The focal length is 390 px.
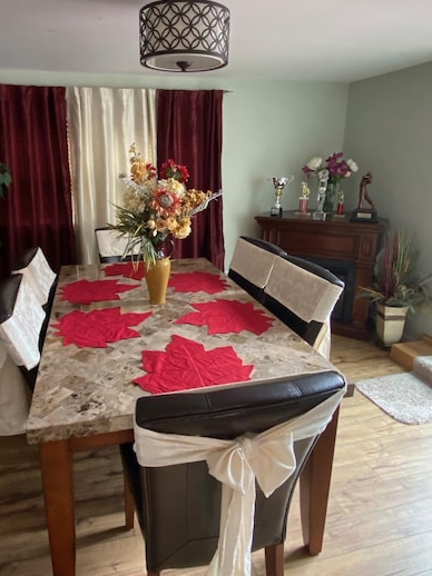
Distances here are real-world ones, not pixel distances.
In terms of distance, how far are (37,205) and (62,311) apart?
1665 mm

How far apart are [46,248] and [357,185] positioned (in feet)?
9.65

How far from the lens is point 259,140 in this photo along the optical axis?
3689 millimetres

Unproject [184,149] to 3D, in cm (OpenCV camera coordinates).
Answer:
(-30, -124, 340)

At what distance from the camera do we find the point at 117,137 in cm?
320

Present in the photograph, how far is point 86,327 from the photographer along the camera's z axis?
5.54 feet

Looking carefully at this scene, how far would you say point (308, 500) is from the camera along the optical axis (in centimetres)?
161

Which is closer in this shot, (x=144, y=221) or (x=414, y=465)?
(x=144, y=221)

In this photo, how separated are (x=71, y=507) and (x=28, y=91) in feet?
9.71

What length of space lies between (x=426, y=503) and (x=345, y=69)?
9.89 feet

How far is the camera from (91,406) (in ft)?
3.81

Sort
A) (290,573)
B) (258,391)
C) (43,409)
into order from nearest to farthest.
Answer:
(258,391)
(43,409)
(290,573)

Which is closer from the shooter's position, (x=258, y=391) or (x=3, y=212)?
(x=258, y=391)

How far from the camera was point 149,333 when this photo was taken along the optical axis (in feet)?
5.50

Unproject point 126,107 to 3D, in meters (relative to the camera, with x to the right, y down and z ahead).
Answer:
(-0.77, -1.54, 3.16)

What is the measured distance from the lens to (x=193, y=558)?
121 centimetres

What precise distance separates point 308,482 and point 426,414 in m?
1.35

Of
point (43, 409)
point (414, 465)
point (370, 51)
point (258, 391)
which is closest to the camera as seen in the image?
point (258, 391)

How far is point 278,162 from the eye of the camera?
383 centimetres

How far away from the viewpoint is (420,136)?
3.20 m

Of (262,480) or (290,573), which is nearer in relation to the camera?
(262,480)

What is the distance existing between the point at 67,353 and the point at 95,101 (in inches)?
96.4

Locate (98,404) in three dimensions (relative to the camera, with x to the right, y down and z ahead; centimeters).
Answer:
(-36, 34, 117)
